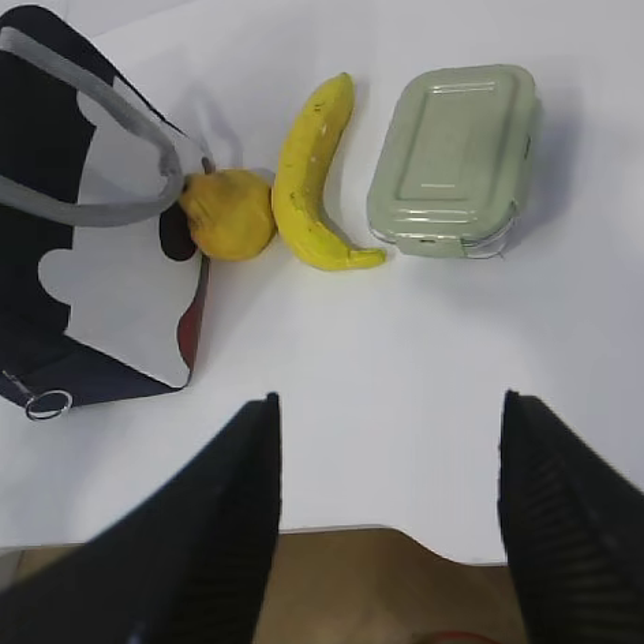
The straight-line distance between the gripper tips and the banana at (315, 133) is 0.45 m.
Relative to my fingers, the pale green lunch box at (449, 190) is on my right.
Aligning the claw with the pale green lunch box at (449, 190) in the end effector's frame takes 0.05 m to the right and 0.04 m down.
